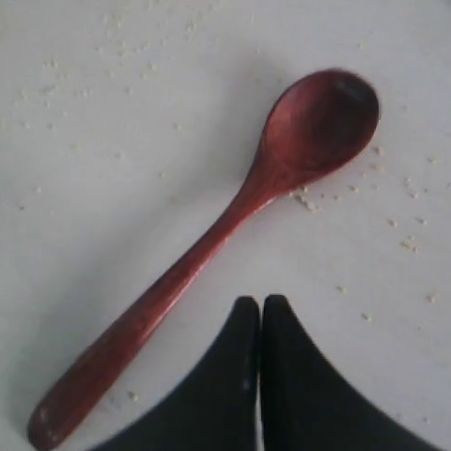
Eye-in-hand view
Question: Would a leftward move of the gripper carry it away from the spoon @ [321, 121]?
Options: Yes | No
Answer: Yes

Question: To reach the slim handle @ [92, 375], does the spoon @ [321, 121] need to go left or right, judging by the image?
Options: left | right
Answer: left

Question: To place the spoon @ [321, 121] at the slim handle @ [92, 375], would a person move it down or up in the picture?
Options: down | up
Answer: down

